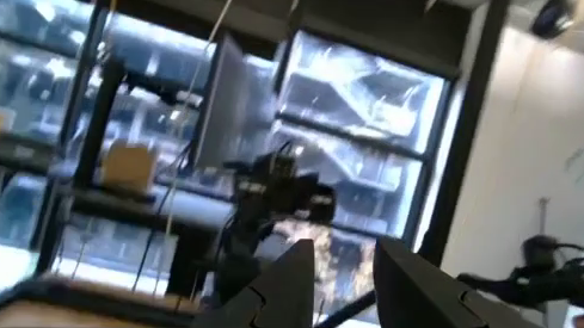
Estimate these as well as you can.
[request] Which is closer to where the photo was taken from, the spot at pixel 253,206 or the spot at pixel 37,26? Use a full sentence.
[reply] Of the spot at pixel 253,206 and the spot at pixel 37,26, nearest the camera position is the spot at pixel 253,206.
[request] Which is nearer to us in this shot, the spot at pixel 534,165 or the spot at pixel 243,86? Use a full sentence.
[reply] In the comparison between the spot at pixel 534,165 and the spot at pixel 243,86, the closer to the camera is the spot at pixel 243,86.
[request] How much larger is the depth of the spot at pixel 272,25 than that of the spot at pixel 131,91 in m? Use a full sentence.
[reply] The front-to-back separation from the spot at pixel 131,91 back to the spot at pixel 272,25 is 2.19 m.
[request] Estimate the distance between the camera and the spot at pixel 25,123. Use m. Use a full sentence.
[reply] From the lens, the spot at pixel 25,123 is about 3.16 m away.
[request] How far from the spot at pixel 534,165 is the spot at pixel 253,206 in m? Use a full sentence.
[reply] The spot at pixel 534,165 lies at a distance from the spot at pixel 253,206 of about 3.19 m.
